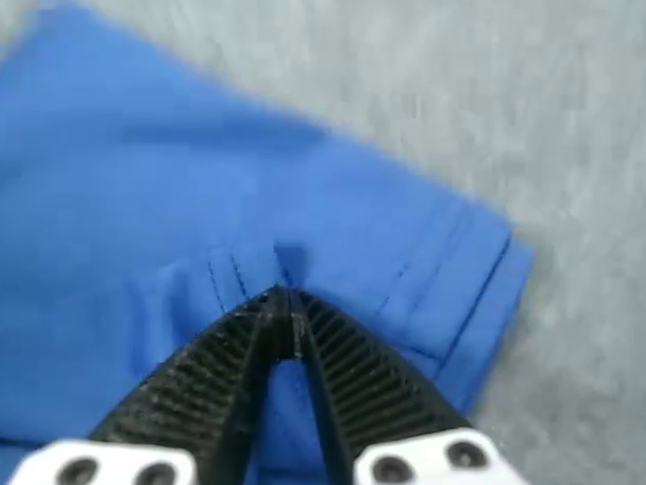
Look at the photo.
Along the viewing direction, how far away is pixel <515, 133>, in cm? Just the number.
15.7
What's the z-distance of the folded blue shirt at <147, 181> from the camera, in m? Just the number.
0.155
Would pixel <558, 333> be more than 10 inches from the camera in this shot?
nope
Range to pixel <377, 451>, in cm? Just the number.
7.7
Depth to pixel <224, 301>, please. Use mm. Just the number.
144
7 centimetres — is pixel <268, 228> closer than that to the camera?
nope
